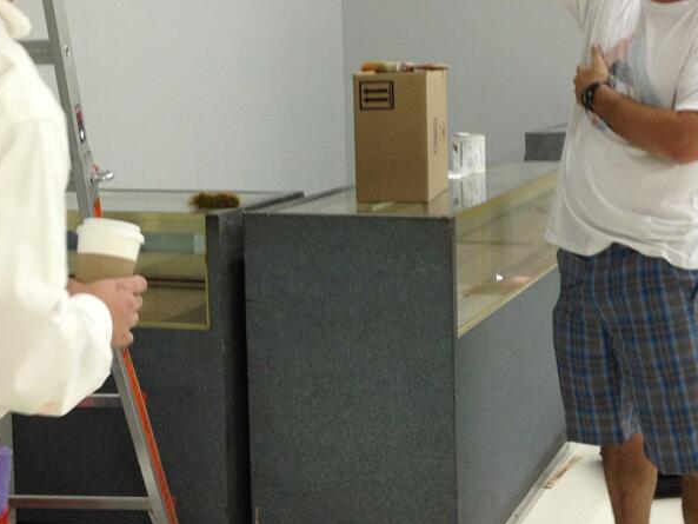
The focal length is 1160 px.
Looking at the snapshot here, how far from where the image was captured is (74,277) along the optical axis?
5.01 feet

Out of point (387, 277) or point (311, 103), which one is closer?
point (387, 277)

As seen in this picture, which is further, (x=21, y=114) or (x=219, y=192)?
(x=219, y=192)

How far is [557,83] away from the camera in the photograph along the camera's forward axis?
6.32 metres

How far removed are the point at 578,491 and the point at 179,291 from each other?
143 centimetres

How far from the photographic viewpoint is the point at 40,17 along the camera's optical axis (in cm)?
390

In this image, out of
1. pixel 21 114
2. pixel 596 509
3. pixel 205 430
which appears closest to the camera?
pixel 21 114

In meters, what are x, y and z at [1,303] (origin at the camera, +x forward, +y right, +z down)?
(1.11, -0.33, 0.04)

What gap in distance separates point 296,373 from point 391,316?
0.89 ft

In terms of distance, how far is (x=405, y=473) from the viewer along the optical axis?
8.55 feet

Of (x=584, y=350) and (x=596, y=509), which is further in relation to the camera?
(x=596, y=509)

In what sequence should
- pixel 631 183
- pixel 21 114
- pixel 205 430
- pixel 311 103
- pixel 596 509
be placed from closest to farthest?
1. pixel 21 114
2. pixel 631 183
3. pixel 205 430
4. pixel 596 509
5. pixel 311 103

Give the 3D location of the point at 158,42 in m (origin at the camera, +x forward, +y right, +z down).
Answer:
(4.94, -0.82, -0.94)

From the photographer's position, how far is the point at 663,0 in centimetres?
231

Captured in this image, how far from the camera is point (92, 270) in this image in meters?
1.49

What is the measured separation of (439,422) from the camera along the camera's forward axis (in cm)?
256

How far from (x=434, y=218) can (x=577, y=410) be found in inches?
20.2

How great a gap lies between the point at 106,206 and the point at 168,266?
28cm

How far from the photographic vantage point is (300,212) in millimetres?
2630

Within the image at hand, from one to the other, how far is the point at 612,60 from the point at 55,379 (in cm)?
156

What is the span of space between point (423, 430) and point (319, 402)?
0.81ft

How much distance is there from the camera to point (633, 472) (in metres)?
2.57

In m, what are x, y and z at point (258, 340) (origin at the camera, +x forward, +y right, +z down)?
(2.68, -0.21, 0.18)
